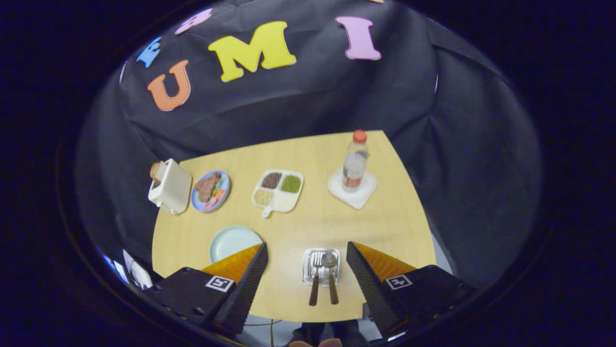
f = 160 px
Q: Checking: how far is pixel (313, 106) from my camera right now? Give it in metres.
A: It's 0.654 metres away.
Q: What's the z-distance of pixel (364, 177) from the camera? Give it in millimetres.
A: 486 millimetres, roughly.
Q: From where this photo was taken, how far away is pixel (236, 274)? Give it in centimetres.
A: It's roughly 7.6 centimetres from the lens.
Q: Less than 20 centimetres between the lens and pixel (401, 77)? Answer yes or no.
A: No
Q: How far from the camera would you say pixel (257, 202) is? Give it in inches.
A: Roughly 18.9 inches from the viewpoint.
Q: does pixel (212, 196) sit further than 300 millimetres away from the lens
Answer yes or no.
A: Yes
